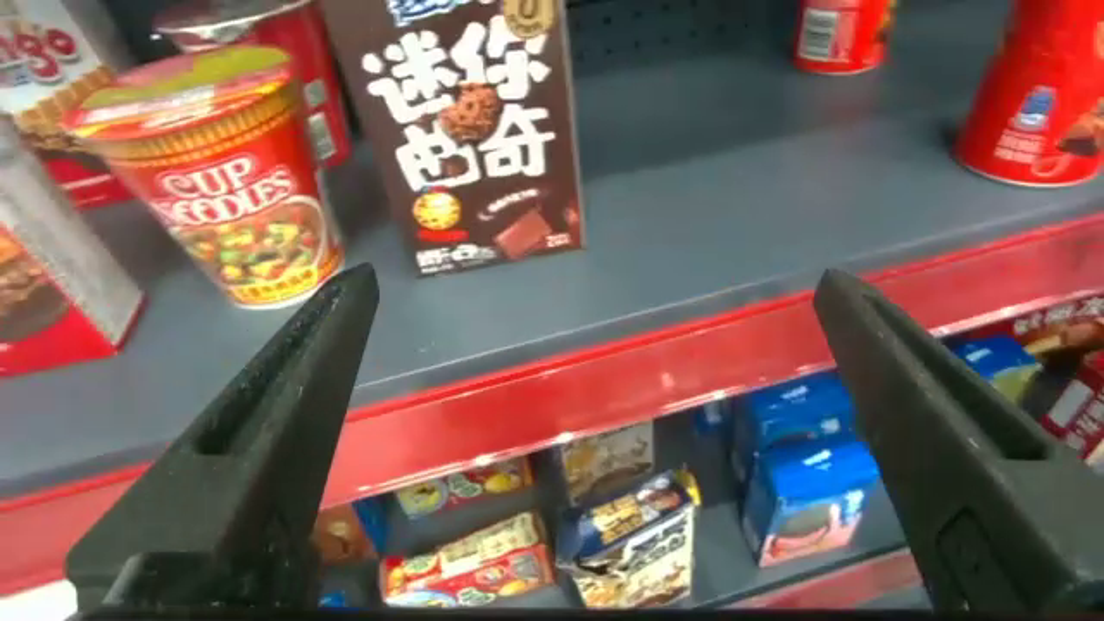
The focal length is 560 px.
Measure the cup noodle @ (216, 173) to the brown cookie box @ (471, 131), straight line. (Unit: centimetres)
10 cm
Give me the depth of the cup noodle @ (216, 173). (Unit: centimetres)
22 cm
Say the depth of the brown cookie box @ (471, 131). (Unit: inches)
9 in
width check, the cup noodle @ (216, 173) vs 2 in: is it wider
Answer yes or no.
yes
